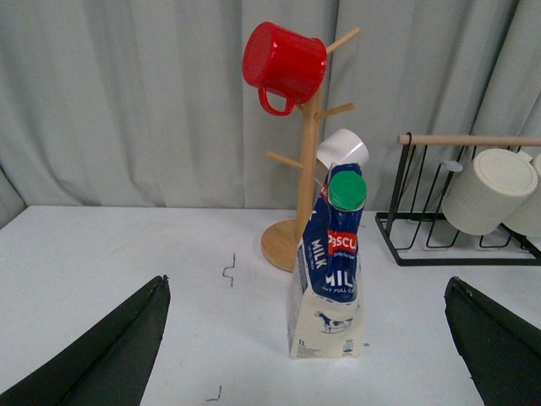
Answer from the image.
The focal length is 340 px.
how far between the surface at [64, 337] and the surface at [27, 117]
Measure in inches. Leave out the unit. 13.4
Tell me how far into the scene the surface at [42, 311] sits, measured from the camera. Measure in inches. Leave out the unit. 16.4
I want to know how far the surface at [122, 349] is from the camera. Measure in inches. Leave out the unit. 2.9
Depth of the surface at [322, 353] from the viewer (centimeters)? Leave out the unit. 35.4
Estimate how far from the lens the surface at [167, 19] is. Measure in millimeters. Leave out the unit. 426
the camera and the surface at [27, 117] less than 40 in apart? Yep.
